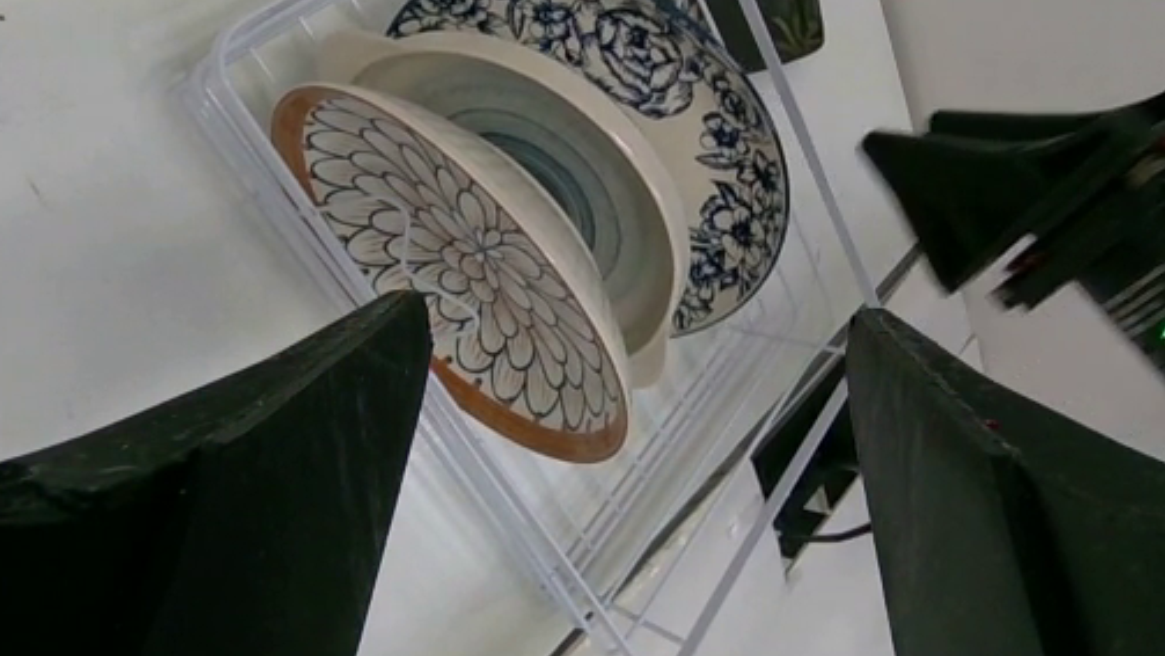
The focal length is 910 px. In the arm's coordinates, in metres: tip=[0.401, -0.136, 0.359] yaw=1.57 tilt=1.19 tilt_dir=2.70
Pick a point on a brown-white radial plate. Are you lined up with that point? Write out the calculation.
Brown-white radial plate: at (462, 265)
Going straight down, the gripper lands at: (60, 309)
Gap right in the picture ~ 0.141 m
Gap up in the picture ~ 0.023 m
Picture right, in the arm's axes = (cos(yaw), sin(yaw)) = (cos(1.57), sin(1.57)) = (0.001, 1.000)
Picture up, in the arm's axes = (-sin(yaw), cos(yaw)) = (-1.000, 0.001)
Move = gap right * picture right + gap up * picture up = 0.141 * (0.001, 1.000) + 0.023 * (-1.000, 0.001) = (-0.023, 0.141) m
Target = tip + move = (0.401, -0.136) + (-0.023, 0.141) = (0.378, 0.005) m
Length of the move = sqrt((-0.023)**2 + 0.141**2) = 0.143 m
Lined up (within 0.02 m)? 0.143 >= 0.02, so no
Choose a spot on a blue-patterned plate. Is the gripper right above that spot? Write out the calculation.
Blue-patterned plate: at (705, 114)
Going straight down, the gripper lands at: (60, 309)
Gap right in the picture ~ 0.204 m
Gap up in the picture ~ 0.092 m
Picture right, in the arm's axes = (cos(yaw), sin(yaw)) = (cos(1.57), sin(1.57)) = (0.001, 1.000)
Picture up, in the arm's axes = (-sin(yaw), cos(yaw)) = (-1.000, 0.001)
Move = gap right * picture right + gap up * picture up = 0.204 * (0.001, 1.000) + 0.092 * (-1.000, 0.001) = (-0.092, 0.204) m
Target = tip + move = (0.401, -0.136) + (-0.092, 0.204) = (0.309, 0.068) m
Length of the move = sqrt((-0.092)**2 + 0.204**2) = 0.224 m
Lined up (within 0.02 m)? 0.224 >= 0.02, so no
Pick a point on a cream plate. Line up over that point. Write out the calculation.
Cream plate: at (624, 172)
Going straight down, the gripper lands at: (60, 309)
Gap right in the picture ~ 0.156 m
Gap up in the picture ~ 0.059 m
Picture right, in the arm's axes = (cos(yaw), sin(yaw)) = (cos(1.57), sin(1.57)) = (0.001, 1.000)
Picture up, in the arm's axes = (-sin(yaw), cos(yaw)) = (-1.000, 0.001)
Move = gap right * picture right + gap up * picture up = 0.156 * (0.001, 1.000) + 0.059 * (-1.000, 0.001) = (-0.059, 0.156) m
Target = tip + move = (0.401, -0.136) + (-0.059, 0.156) = (0.342, 0.020) m
Length of the move = sqrt((-0.059)**2 + 0.156**2) = 0.167 m
Already lined up (within 0.02 m)? 0.167 >= 0.02, so no
